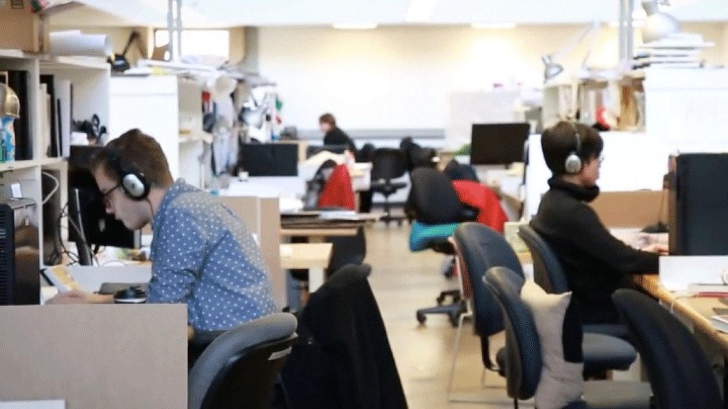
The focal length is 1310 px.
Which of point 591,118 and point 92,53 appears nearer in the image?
point 92,53

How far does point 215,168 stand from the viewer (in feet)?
24.8

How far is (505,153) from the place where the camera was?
414 inches

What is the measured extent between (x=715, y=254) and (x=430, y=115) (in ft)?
40.8

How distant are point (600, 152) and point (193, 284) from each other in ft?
6.69

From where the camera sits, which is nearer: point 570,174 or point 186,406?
point 186,406

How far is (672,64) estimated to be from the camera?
6227 millimetres

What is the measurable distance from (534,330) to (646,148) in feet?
8.80

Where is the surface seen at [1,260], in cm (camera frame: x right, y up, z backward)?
(-80, -12, -289)

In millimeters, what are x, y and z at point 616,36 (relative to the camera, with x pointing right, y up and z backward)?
(3179, 2119, -16406)

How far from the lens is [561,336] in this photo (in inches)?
138

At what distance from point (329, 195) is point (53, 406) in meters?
5.70

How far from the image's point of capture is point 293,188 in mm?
8641

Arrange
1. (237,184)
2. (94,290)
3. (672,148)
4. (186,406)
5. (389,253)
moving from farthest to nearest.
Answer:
1. (389,253)
2. (237,184)
3. (672,148)
4. (94,290)
5. (186,406)

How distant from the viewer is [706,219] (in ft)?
13.8

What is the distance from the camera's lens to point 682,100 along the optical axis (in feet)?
20.2

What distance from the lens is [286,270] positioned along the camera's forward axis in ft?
19.8

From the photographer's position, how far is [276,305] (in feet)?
12.0

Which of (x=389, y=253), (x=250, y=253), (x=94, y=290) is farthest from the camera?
(x=389, y=253)

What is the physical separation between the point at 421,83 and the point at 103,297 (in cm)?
1324

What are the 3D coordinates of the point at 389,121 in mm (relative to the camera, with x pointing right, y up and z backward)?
(320, 1050, -16594)

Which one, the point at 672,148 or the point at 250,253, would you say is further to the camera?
the point at 672,148

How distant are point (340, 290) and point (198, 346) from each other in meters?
0.38
